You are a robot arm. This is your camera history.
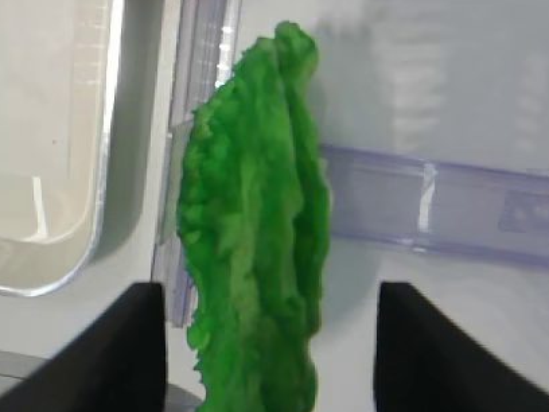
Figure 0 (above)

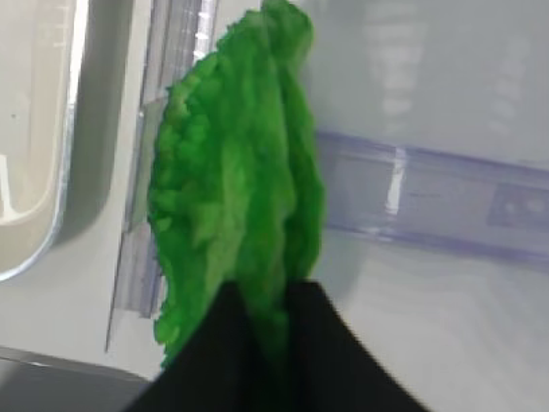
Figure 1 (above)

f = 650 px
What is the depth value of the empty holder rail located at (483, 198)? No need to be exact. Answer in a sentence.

The empty holder rail located at (483, 198) appears at a camera distance of 225 millimetres.

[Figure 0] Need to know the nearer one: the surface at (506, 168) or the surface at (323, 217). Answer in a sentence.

Out of the surface at (506, 168) and the surface at (323, 217), closest to the camera is the surface at (323, 217).

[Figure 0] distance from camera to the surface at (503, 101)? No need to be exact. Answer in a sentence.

Along the camera's viewing axis, the surface at (503, 101) is 228 millimetres out.

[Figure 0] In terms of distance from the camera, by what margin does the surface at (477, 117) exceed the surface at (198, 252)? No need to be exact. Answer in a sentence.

The surface at (477, 117) is farther from the camera than the surface at (198, 252) by 39 millimetres.

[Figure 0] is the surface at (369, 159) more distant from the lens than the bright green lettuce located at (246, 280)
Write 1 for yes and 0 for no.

1

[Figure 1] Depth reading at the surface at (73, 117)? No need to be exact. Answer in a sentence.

The range from the camera to the surface at (73, 117) is 198 millimetres.

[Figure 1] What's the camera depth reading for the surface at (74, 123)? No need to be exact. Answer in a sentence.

The depth at the surface at (74, 123) is 199 millimetres.

